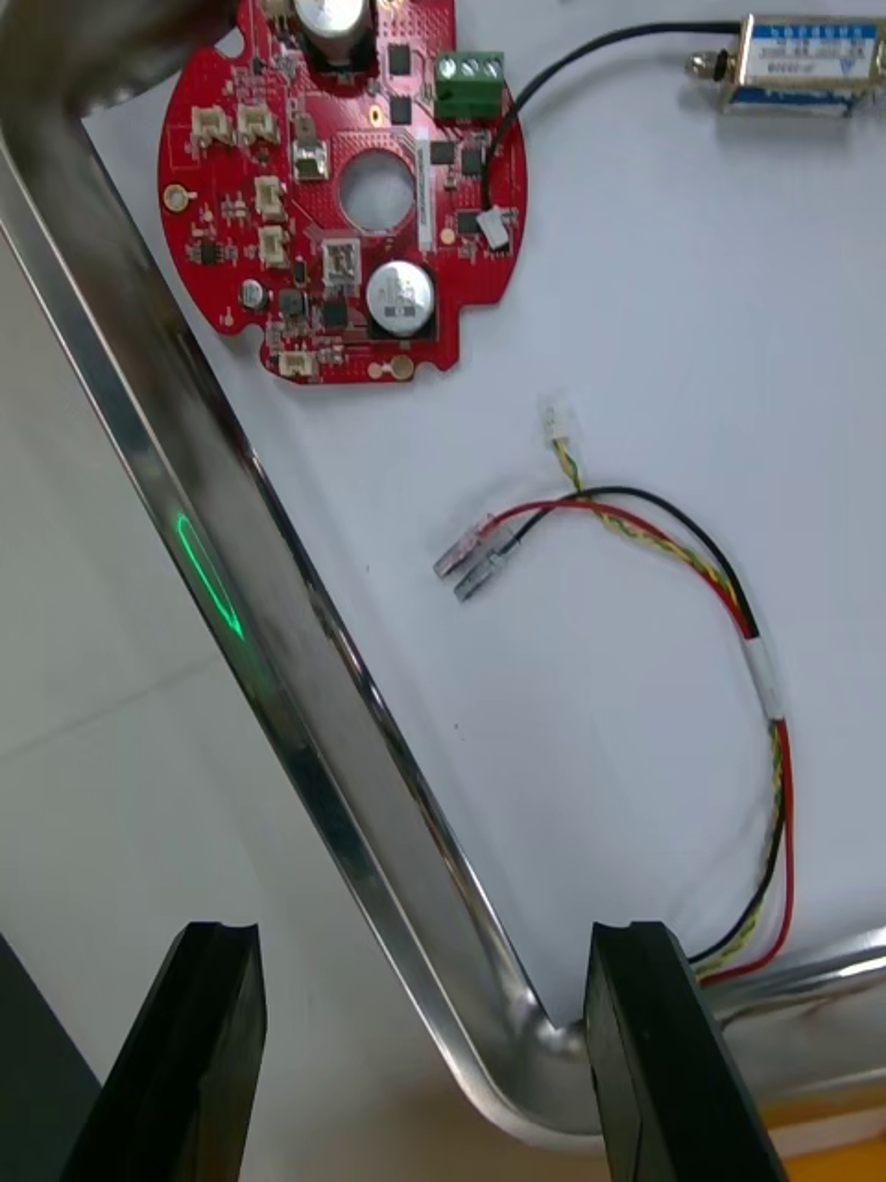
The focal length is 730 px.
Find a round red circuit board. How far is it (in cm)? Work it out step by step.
Pixel: (309, 277)
Edge pixels: (159, 192), (526, 192)
Size in the image = 526 - 159 = 367 px
True size ≈ 9.0 cm
Depth = focal length × true size / size in the image = 730 × 9.0 / 367 = 17.9 cm
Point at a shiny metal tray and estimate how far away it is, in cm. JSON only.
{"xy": [816, 1037], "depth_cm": 20.4}
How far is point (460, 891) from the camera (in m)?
0.22
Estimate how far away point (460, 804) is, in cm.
22.1
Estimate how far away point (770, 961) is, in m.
0.22
